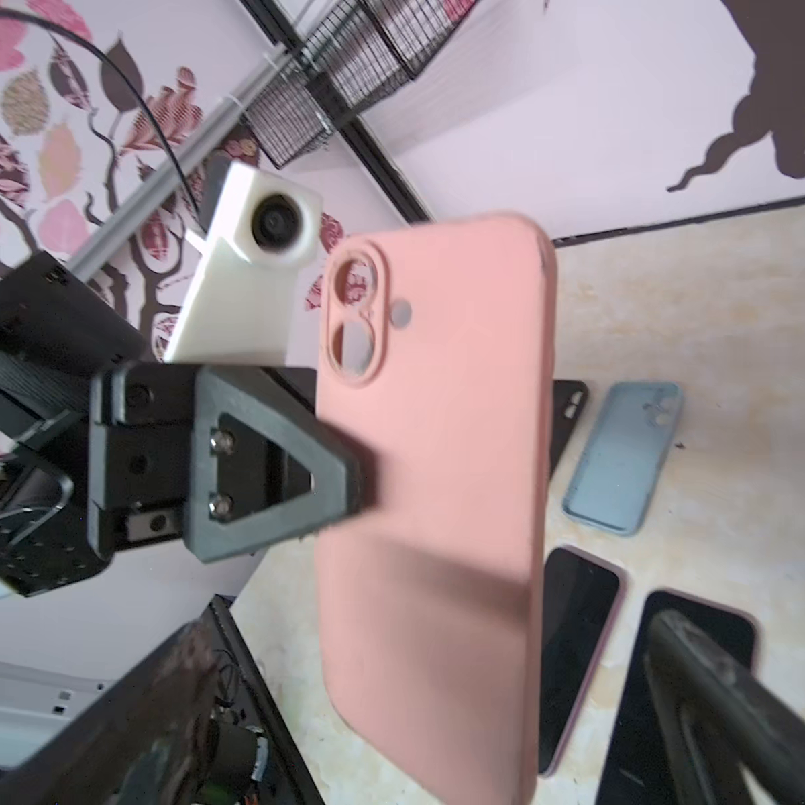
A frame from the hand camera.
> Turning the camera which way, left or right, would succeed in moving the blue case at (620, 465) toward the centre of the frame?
Right
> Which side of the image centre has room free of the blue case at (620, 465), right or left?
Left
